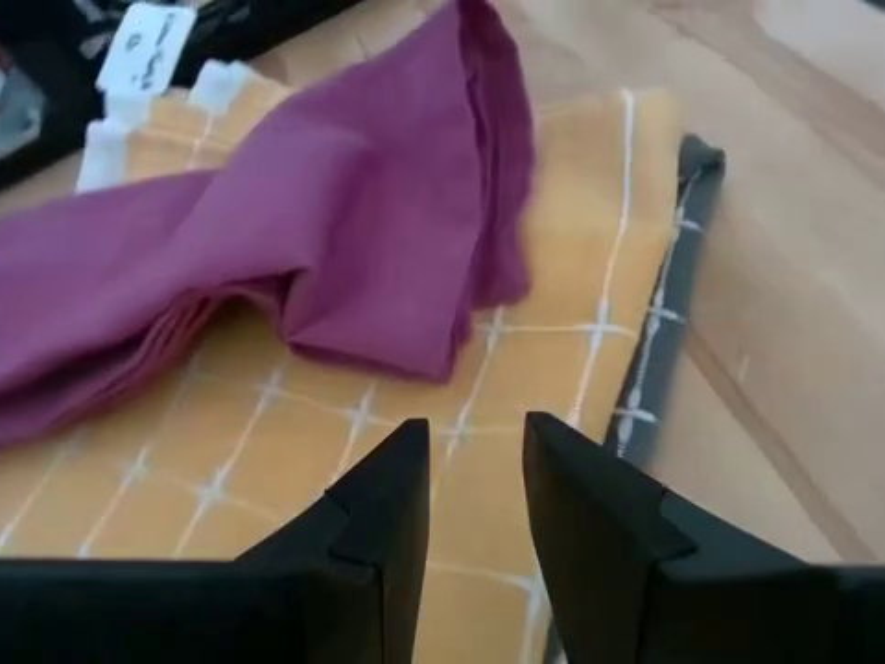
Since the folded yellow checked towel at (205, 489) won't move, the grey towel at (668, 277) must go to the left in the image to meet it.
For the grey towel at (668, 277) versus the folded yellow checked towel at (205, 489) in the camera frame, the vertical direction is up.
